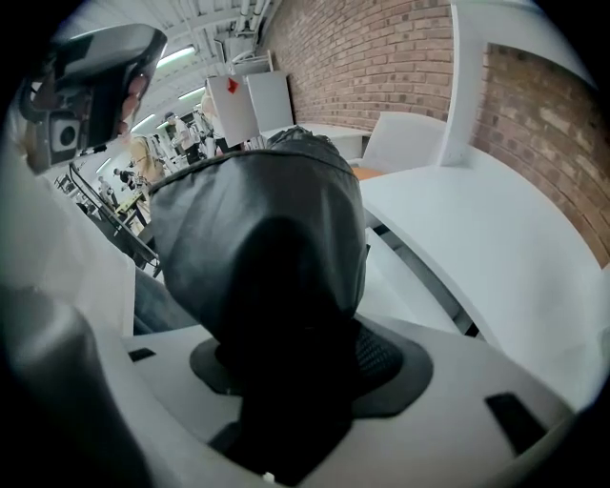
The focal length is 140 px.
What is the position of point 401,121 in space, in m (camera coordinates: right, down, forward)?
(0.477, -0.614, 0.524)

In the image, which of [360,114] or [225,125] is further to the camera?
[225,125]

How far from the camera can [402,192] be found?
23.2cm

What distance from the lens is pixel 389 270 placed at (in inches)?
12.10

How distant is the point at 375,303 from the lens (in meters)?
0.30

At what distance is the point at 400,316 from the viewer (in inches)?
10.48

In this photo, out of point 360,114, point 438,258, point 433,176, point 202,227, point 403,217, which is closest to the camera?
point 202,227

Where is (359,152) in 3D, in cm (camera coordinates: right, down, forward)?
(33.9, -58.3, 82.2)

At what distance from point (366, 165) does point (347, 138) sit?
197 mm

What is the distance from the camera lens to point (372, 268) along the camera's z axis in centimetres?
35.4

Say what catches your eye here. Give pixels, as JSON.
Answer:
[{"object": "white desk", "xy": [477, 238]}, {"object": "umbrella", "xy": [267, 229]}]

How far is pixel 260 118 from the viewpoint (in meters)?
1.50

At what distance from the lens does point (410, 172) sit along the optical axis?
287 millimetres

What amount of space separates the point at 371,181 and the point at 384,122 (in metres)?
0.70

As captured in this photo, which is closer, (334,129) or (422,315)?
(422,315)

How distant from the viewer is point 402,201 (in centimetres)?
21.3

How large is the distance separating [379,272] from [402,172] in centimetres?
25.4

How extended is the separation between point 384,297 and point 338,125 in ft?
4.46
